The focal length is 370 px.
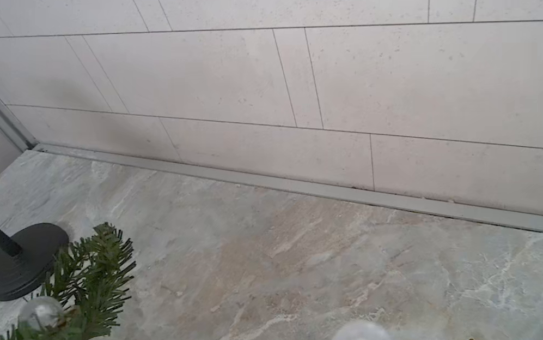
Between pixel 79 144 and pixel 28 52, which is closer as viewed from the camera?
pixel 28 52

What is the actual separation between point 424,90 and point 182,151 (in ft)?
1.34

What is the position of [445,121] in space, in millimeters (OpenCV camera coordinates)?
(187, -47, 376)

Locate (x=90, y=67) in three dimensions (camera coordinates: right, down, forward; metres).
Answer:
(-0.260, -0.137, 0.582)

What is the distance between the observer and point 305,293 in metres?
0.40

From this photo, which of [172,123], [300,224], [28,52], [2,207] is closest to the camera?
[300,224]

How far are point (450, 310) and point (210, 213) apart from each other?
0.33 m

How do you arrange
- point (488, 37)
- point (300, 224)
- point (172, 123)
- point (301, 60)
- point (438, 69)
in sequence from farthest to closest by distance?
1. point (172, 123)
2. point (300, 224)
3. point (301, 60)
4. point (438, 69)
5. point (488, 37)

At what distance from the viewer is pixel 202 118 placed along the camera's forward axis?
552 millimetres

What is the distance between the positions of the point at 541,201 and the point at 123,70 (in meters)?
0.56

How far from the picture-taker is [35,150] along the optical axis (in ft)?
2.70

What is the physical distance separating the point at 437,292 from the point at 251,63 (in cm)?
31.3

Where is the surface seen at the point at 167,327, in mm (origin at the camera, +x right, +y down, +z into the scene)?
(-115, 167, 421)

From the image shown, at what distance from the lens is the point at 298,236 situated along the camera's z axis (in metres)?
0.45

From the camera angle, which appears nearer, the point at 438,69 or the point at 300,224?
the point at 438,69

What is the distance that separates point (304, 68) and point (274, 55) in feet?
0.12

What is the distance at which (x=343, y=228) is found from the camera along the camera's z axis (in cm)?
44.0

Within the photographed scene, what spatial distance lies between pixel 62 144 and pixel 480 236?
786 mm

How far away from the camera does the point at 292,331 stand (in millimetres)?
370

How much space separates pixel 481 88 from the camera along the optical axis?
0.34m

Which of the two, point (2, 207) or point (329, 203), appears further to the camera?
point (2, 207)

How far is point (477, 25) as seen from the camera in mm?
303

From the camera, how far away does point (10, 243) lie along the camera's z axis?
547 mm
